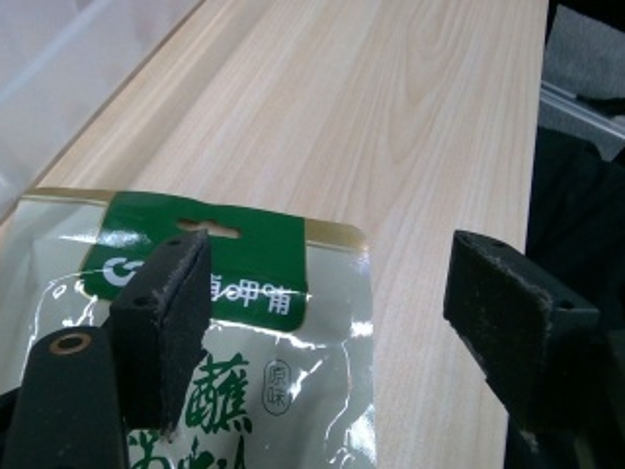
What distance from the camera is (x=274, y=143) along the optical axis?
0.190m

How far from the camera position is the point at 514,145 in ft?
0.735

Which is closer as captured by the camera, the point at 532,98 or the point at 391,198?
the point at 391,198

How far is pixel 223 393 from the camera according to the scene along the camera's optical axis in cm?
12.9

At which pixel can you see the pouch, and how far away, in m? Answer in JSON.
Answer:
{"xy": [268, 292], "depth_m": 0.149}

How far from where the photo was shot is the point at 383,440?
0.472ft

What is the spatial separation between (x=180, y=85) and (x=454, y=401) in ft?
0.578

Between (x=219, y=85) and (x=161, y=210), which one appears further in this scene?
(x=219, y=85)

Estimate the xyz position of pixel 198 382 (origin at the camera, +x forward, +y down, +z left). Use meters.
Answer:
(0.128, 0.045, 0.035)

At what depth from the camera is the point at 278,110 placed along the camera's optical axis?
0.655 ft

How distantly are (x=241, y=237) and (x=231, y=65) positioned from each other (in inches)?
3.85

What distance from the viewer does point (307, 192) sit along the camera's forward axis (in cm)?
18.2

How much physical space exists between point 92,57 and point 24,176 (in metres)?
0.048

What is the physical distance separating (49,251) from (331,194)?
0.109m

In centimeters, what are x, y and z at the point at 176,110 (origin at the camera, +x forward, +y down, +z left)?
(18.7, -5.5, 6.1)

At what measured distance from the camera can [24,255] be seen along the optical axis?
0.130 meters

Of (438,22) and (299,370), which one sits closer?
(299,370)

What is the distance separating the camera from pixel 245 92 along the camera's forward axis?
20.0cm
